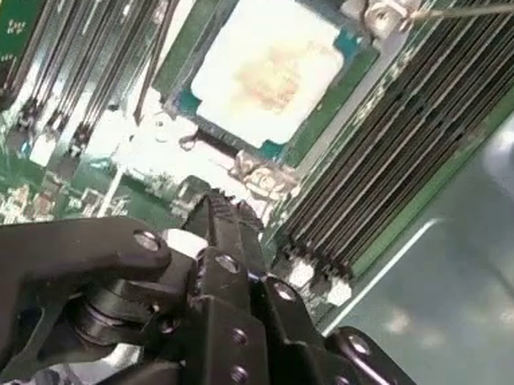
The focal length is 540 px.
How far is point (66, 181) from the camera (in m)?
0.218
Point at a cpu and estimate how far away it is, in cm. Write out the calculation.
Pixel: (289, 61)
Opposite edges: (227, 129), (307, 9)
Size in pixels = √((307 - 227)² + (129 - 9)²) = 144 px
Real size ≈ 4.8 cm
Distance = focal length · real size / size in pixels = 540 · 4.8 / 144 = 18.0 cm
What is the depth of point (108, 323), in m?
0.107
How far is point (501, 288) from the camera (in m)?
0.175
